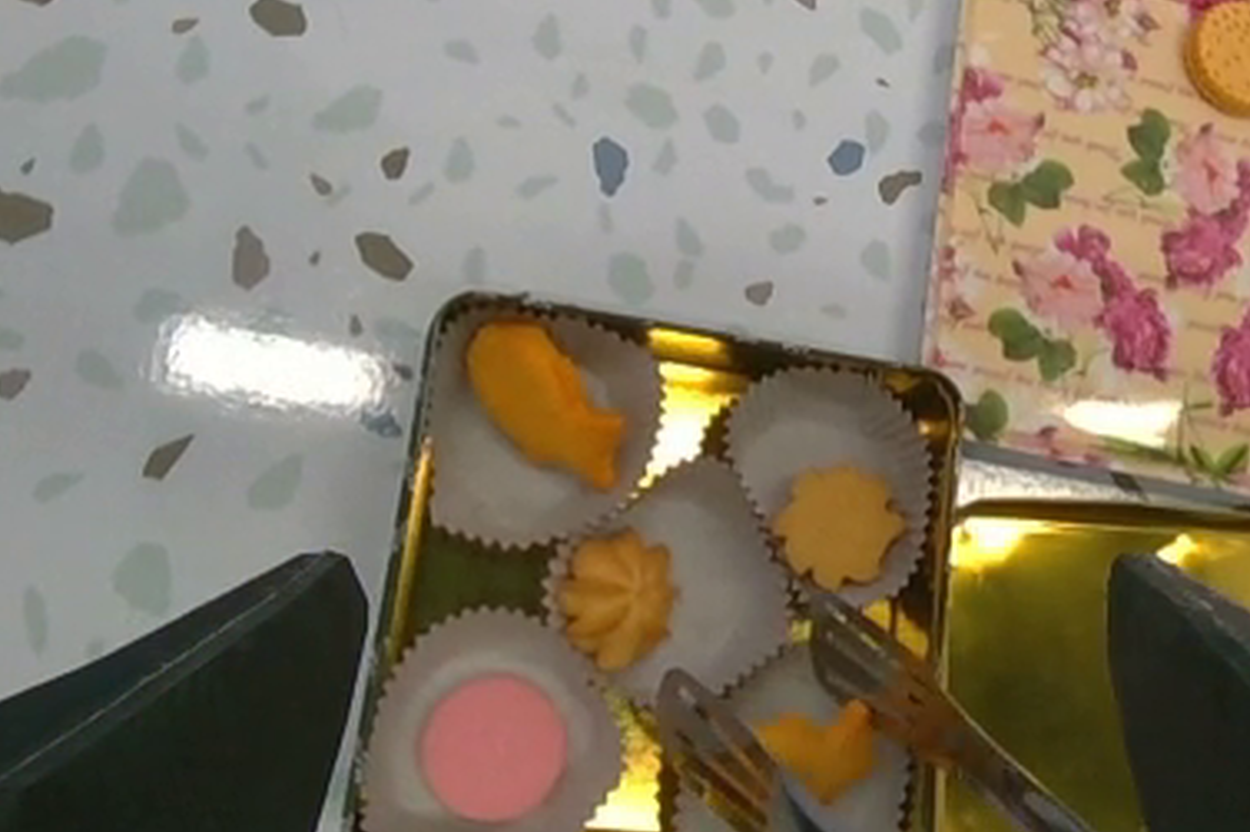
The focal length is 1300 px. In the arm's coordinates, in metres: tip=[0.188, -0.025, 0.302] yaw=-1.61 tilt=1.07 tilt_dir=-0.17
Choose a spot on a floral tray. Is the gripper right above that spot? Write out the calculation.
Floral tray: at (1152, 270)
Where the gripper would land: (559, 619)
Gap right in the picture ≈ 0.225 m
Gap up in the picture ≈ 0.136 m
Picture right, in the arm's axes = (cos(yaw), sin(yaw)) = (cos(-1.61), sin(-1.61)) = (-0.039, -0.999)
Picture up, in the arm's axes = (-sin(yaw), cos(yaw)) = (0.999, -0.039)
Move = gap right × picture right + gap up × picture up = 0.225 × (-0.039, -0.999) + 0.136 × (0.999, -0.039) = (0.127, -0.230) m
Target = tip + move = (0.188, -0.025) + (0.127, -0.230) = (0.315, -0.255) m
Distance to move = √(0.127² + (-0.230)²) = 0.263 m
Lined up (within 0.02 m)? 0.263 ≥ 0.02, so no
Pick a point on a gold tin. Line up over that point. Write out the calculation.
Gold tin: at (1026, 671)
Where the gripper would land: (559, 619)
Gap right in the picture ≈ 0.168 m
Gap up in the picture ≈ -0.016 m
Picture right, in the arm's axes = (cos(yaw), sin(yaw)) = (cos(-1.61), sin(-1.61)) = (-0.039, -0.999)
Picture up, in the arm's axes = (-sin(yaw), cos(yaw)) = (0.999, -0.039)
Move = gap right × picture right + gap up × picture up = 0.168 × (-0.039, -0.999) + (-0.016) × (0.999, -0.039) = (-0.023, -0.167) m
Target = tip + move = (0.188, -0.025) + (-0.023, -0.167) = (0.165, -0.192) m
Distance to move = √((-0.023)² + (-0.167)²) = 0.169 m
Lined up to begin with (within 0.02 m)? 0.169 ≥ 0.02, so no
